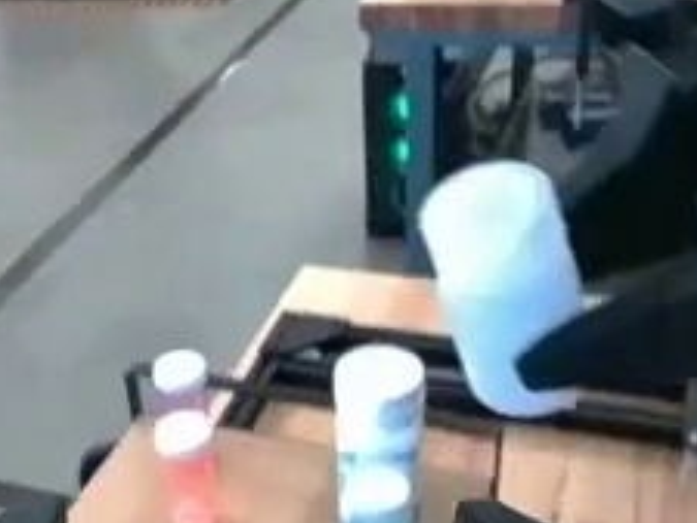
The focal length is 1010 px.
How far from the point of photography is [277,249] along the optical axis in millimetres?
2690

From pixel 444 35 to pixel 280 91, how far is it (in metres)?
1.974

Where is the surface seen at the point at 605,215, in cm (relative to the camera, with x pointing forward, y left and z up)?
(28.8, -6.7, 1.2)

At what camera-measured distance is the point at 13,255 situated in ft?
8.888

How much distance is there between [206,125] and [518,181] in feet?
10.538

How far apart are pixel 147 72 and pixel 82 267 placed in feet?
4.593

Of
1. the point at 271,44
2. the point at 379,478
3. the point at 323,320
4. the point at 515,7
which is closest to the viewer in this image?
the point at 379,478

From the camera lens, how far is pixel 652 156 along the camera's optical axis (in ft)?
0.923

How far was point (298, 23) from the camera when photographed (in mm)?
4222

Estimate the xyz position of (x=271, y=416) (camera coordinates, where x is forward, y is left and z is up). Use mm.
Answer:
(746, 59, -116)

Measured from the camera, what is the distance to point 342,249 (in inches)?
105.31

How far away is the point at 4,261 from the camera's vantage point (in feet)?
8.839

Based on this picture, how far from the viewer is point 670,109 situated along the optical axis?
10.89 inches

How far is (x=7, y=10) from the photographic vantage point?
4.631 m

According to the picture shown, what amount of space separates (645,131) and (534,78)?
2629 millimetres

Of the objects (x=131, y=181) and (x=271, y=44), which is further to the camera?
(x=271, y=44)

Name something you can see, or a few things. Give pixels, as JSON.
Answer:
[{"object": "white-capped clear bottle", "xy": [376, 481]}]

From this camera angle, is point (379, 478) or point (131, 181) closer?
point (379, 478)
